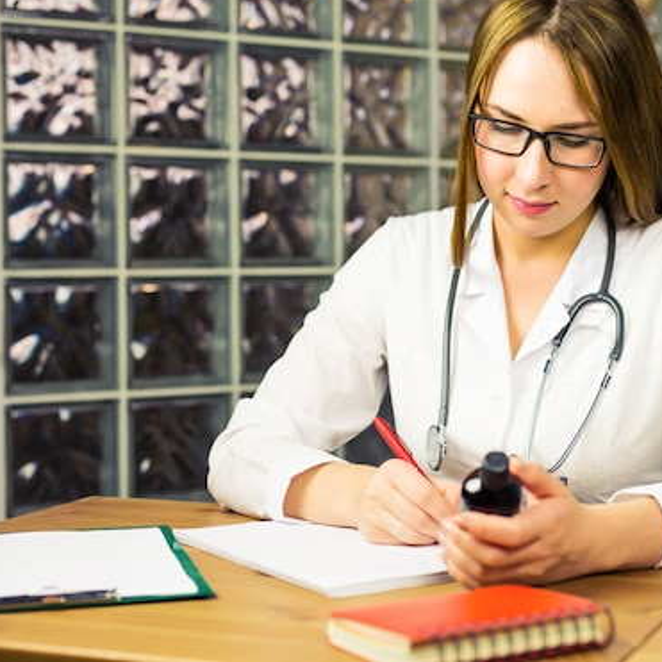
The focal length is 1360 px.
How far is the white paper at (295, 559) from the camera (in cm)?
151.1
